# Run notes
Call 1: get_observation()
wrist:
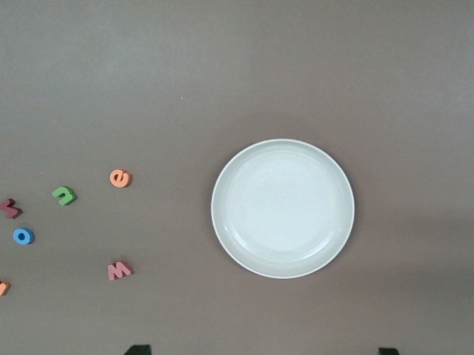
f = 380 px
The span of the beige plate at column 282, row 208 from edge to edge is 7.9 in.
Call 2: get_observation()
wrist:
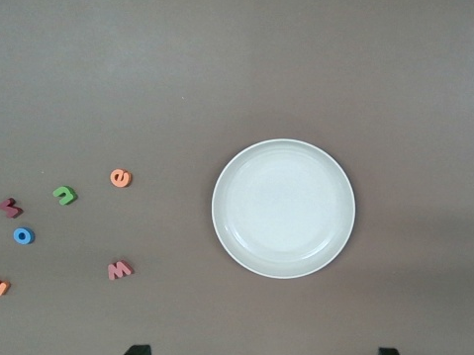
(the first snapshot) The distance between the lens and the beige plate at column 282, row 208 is 21.7 in.
